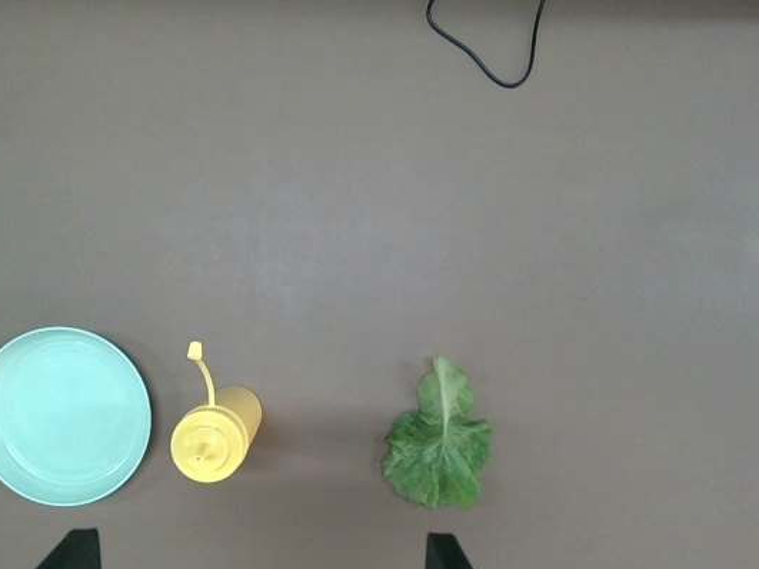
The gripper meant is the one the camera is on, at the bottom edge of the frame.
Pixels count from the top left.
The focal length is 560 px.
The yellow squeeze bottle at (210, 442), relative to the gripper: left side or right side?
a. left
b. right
a.

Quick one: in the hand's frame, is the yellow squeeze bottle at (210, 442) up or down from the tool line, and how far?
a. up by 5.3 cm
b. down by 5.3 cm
b.

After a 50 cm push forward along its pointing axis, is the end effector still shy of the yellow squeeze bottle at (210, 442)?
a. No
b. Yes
a.

